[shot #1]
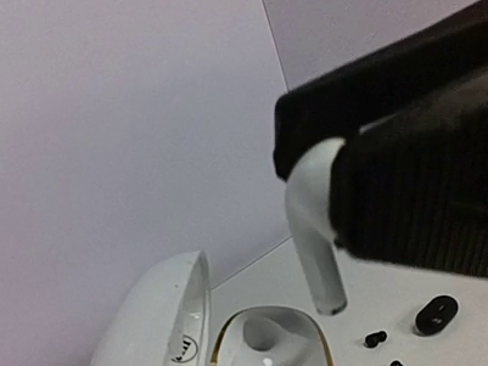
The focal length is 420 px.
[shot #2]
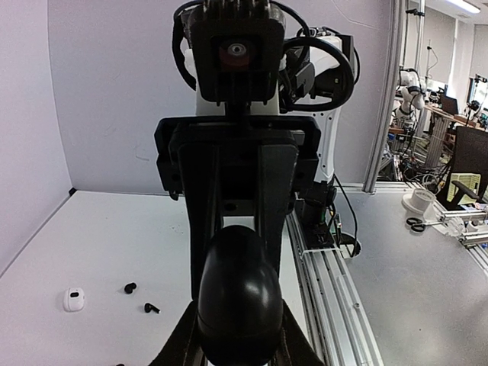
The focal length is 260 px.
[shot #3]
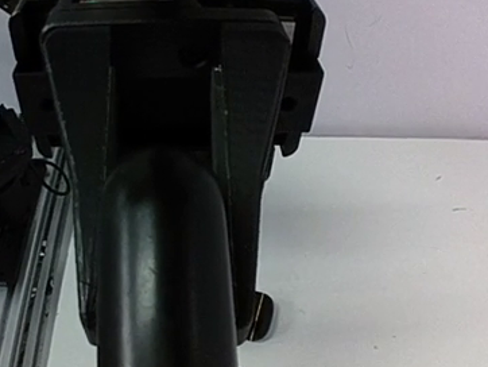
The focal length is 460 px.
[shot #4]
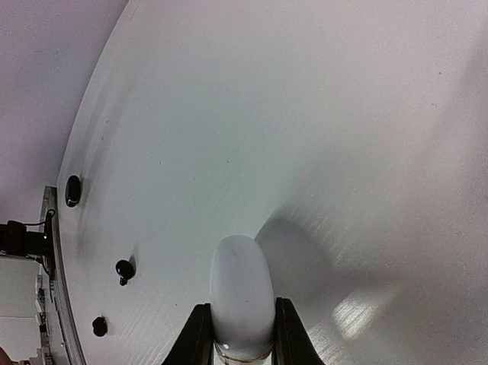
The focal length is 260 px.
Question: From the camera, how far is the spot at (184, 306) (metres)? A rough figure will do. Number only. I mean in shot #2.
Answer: 0.44

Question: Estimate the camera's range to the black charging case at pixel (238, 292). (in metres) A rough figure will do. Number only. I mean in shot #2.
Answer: 0.07

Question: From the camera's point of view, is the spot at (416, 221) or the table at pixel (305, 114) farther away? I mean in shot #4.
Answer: table at pixel (305, 114)

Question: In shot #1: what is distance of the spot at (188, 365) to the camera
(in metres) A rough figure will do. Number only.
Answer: 0.07

